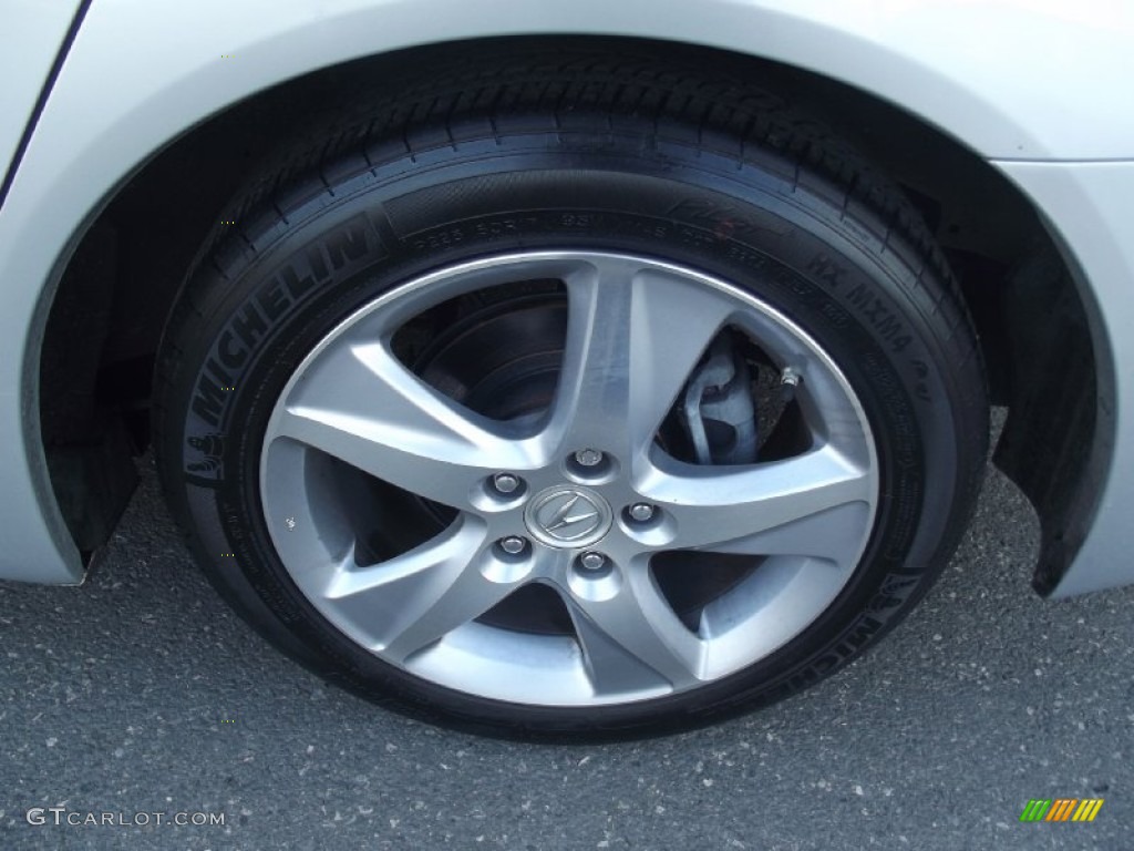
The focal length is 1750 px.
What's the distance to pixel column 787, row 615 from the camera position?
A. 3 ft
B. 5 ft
B.
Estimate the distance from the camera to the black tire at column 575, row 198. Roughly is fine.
4 ft
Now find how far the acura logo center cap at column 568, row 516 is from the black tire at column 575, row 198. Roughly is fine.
1 ft
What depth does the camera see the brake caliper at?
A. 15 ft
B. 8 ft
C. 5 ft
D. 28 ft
C.
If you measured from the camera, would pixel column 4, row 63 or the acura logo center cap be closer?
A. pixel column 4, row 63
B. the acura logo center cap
A.
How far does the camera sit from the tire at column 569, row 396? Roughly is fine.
4 ft
